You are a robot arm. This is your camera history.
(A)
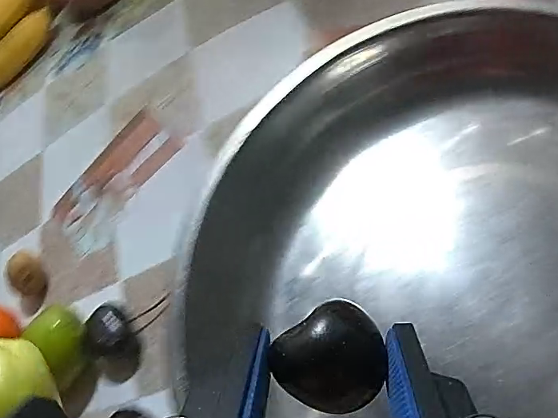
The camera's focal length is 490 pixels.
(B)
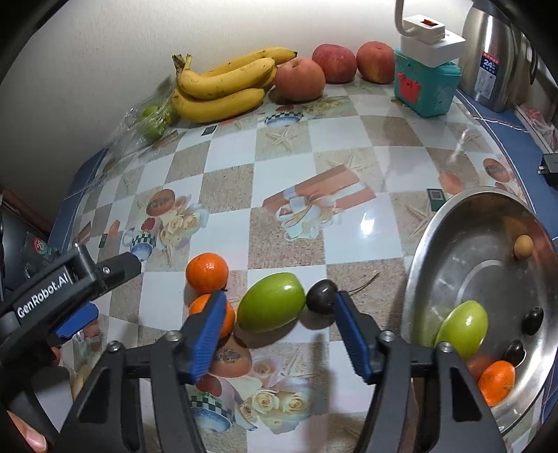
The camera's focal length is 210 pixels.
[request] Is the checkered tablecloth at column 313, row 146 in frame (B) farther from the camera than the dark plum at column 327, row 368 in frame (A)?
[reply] Yes.
